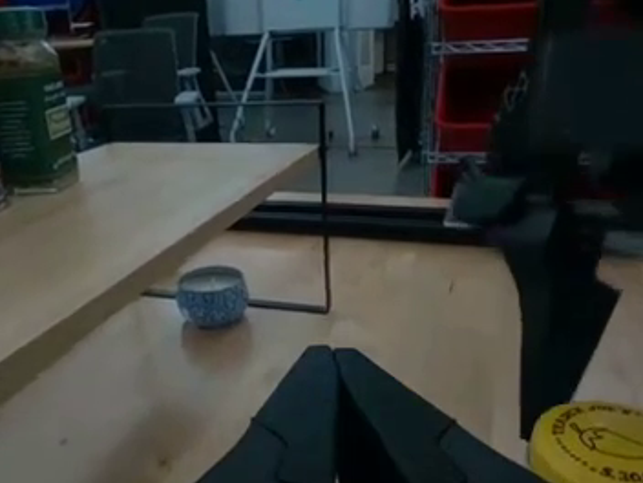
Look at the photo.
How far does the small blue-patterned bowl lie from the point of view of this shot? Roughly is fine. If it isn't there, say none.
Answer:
Roughly 50 centimetres.
